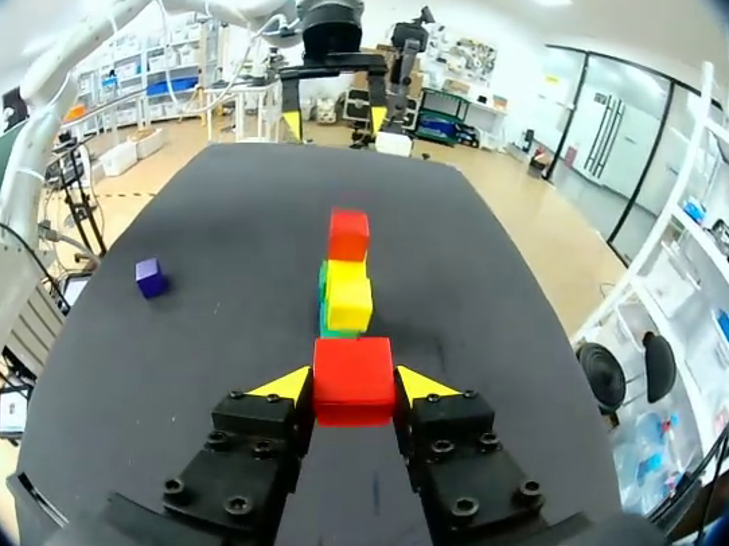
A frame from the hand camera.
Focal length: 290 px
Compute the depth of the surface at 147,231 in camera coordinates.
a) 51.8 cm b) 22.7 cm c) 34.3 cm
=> c
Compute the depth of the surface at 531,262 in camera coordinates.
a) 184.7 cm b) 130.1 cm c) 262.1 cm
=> a
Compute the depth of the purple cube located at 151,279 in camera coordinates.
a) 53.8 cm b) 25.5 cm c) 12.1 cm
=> b
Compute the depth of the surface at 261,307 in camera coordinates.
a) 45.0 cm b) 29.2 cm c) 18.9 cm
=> b
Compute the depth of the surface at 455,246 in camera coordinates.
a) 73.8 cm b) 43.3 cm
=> b
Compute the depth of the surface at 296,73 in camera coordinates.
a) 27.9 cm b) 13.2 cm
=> a
